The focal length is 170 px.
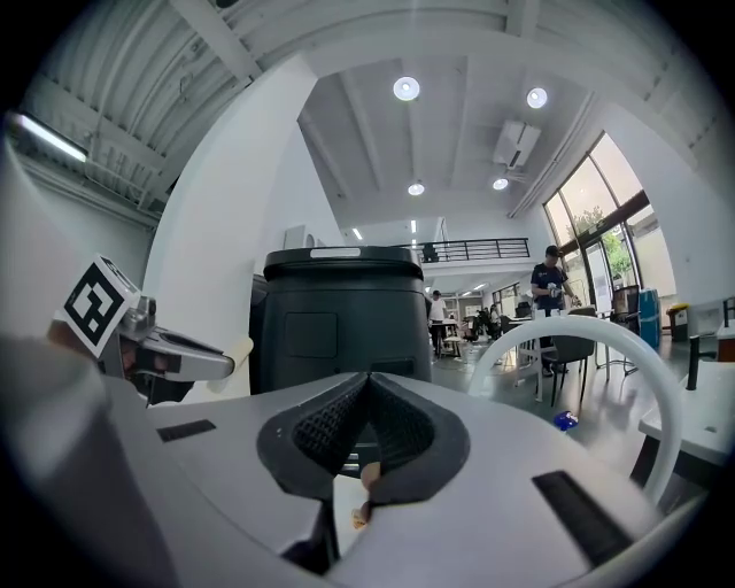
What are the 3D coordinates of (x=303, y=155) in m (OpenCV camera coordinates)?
(-1.028, -2.150, 2.268)

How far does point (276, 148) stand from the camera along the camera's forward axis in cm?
49.9

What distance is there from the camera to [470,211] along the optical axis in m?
5.32

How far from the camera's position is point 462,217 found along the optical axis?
5.45 m

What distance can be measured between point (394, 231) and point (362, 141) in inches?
124.97

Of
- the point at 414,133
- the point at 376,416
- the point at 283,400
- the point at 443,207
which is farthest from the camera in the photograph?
the point at 443,207

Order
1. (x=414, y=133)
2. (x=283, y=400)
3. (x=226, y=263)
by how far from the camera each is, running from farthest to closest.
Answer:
1. (x=414, y=133)
2. (x=226, y=263)
3. (x=283, y=400)

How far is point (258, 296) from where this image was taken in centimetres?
75.6

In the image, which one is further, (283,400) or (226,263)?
(226,263)

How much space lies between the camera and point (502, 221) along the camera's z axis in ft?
16.39

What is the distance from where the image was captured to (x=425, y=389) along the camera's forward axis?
8.3cm

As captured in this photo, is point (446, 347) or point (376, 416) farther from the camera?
point (446, 347)

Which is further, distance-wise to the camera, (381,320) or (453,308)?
(453,308)

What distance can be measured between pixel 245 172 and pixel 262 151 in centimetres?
13.5

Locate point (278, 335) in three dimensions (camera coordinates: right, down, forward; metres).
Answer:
(-0.260, 0.133, 0.461)

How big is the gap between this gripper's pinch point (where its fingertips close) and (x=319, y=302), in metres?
0.38

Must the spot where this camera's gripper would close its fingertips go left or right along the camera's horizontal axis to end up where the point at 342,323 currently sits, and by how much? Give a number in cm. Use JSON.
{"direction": "left", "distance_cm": 6.1}

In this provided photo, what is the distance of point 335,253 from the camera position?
426 mm

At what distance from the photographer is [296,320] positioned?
0.46 meters

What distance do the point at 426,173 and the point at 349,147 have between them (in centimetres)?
245.8

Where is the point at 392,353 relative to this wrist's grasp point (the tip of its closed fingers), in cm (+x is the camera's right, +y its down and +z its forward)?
(7.1, 11.6, 33.9)

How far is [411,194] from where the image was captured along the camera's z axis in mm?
5406

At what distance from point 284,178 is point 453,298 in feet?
20.22

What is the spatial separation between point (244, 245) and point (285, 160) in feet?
7.33

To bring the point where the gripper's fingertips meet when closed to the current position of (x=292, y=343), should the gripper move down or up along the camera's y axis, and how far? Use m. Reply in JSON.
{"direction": "down", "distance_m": 0.096}

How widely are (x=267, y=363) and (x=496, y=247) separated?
263.66 inches

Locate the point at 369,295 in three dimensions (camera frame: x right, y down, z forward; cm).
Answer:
(0.3, 1.5, 47.4)
